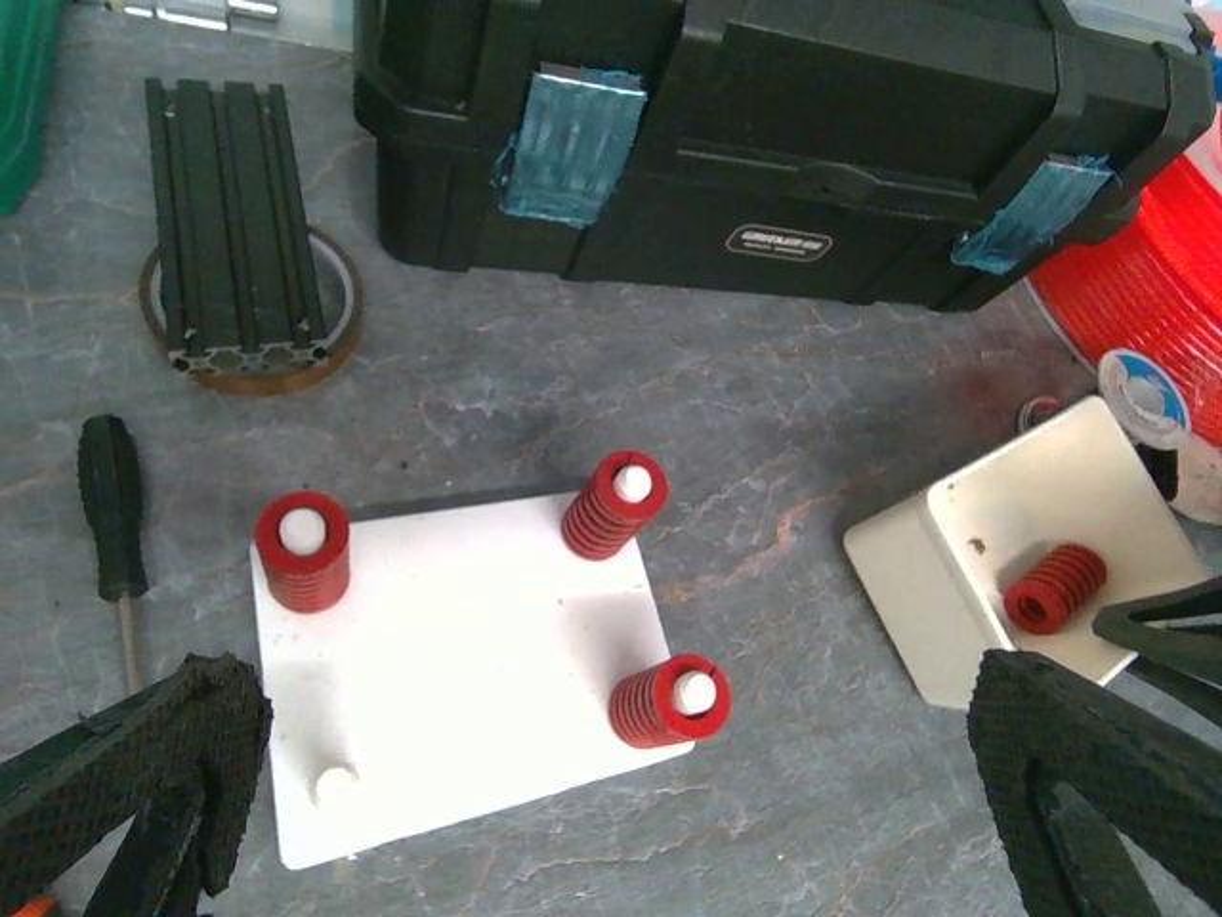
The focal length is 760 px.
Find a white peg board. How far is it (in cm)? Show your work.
Location: (464, 667)
Edges: (420, 514), (488, 812)
Apparent size = √((488 - 420)² + (812 - 514)²) = 306 px
Physical size ≈ 11.9 cm
Distance from the camera = focal length · physical size / apparent size = 760 · 11.9 / 306 = 29.6 cm
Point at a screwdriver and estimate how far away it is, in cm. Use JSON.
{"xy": [107, 467], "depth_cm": 27.6}
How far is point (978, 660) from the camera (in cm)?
34.1
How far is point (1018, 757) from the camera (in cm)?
8.7
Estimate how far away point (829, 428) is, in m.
0.432
